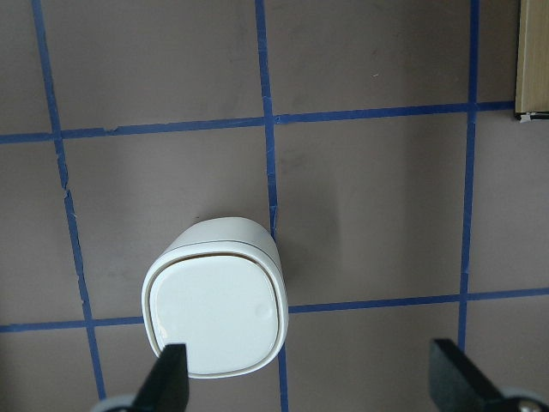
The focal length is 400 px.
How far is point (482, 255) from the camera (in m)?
0.494
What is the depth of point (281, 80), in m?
0.442
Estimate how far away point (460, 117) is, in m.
0.456
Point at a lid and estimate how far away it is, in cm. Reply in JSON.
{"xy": [212, 302], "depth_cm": 34.9}
